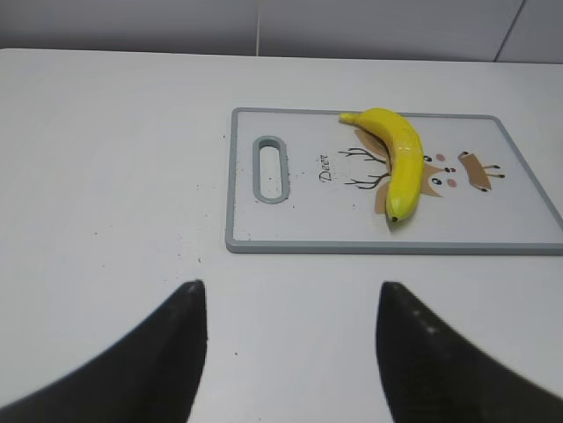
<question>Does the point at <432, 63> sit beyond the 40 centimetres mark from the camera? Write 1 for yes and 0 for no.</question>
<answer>1</answer>
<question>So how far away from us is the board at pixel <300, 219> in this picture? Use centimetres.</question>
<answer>44.5 centimetres</answer>
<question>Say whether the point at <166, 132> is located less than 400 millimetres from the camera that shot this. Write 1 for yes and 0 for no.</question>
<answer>0</answer>
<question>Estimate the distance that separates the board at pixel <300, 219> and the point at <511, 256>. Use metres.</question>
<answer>0.217 metres</answer>
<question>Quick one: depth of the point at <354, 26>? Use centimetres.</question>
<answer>65.2 centimetres</answer>
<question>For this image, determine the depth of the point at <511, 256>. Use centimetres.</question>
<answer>44.3 centimetres</answer>
